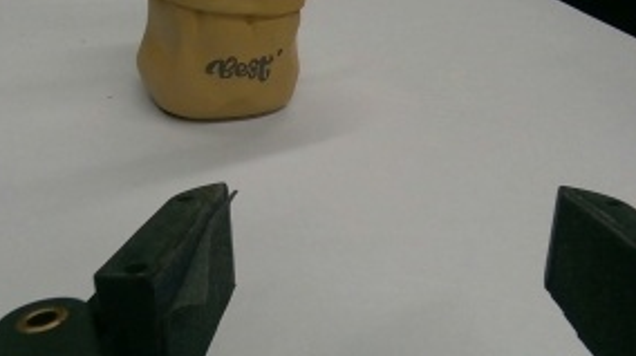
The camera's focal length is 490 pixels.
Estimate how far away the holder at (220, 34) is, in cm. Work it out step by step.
Real span ≈ 7.4 cm
Edges: (146, 23), (298, 23)
Span in the image = 298 - 146 = 152 px
Distance from the camera = focal length · real span / span in the image = 490 · 7.4 / 152 = 23.9 cm
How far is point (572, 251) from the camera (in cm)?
9.2
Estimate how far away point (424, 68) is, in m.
0.36
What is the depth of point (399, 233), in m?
0.22
